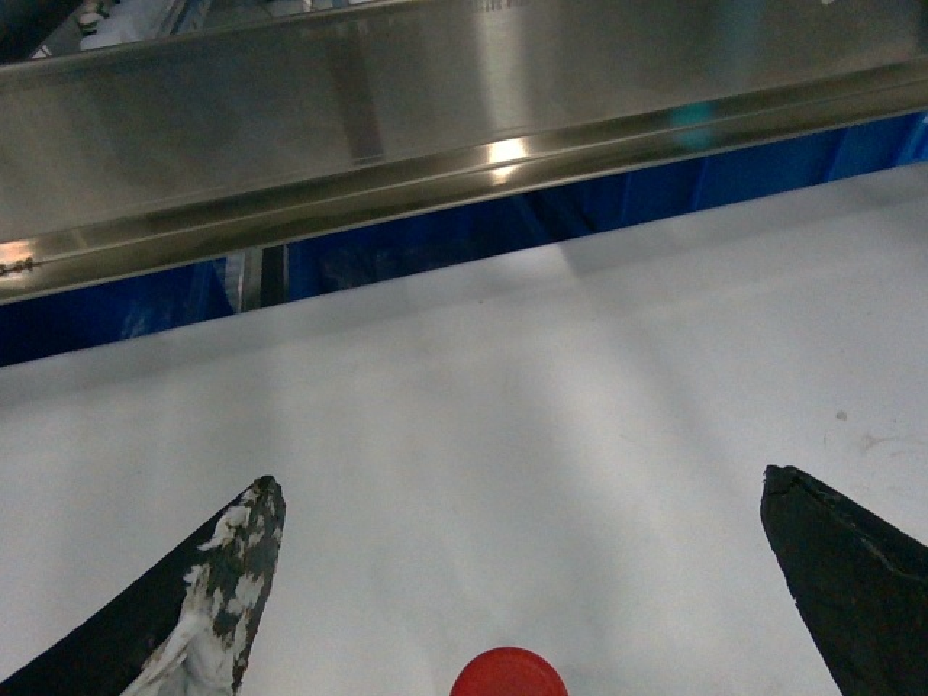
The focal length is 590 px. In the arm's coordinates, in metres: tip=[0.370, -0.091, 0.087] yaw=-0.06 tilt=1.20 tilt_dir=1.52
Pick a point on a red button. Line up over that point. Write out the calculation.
Red button: at (503, 670)
Spot straight below the gripper: (523, 637)
Offset right in the image ≈ -0.006 m
Offset up in the image ≈ -0.009 m
Image right, in the arm's axes = (cos(yaw), sin(yaw)) = (cos(-0.06), sin(-0.06)) = (0.998, -0.060)
Image up, in the arm's axes = (-sin(yaw), cos(yaw)) = (0.060, 0.998)
Move = offset right × image right + offset up × image up = -0.006 × (0.998, -0.060) + (-0.009) × (0.060, 0.998) = (-0.007, -0.009) m
Target = tip + move = (0.370, -0.091) + (-0.007, -0.009) = (0.363, -0.100) m
Distance to move = √((-0.007)² + (-0.009)²) = 0.011 m
Lined up already (within 0.02 m)? 0.011 < 0.02, so yes
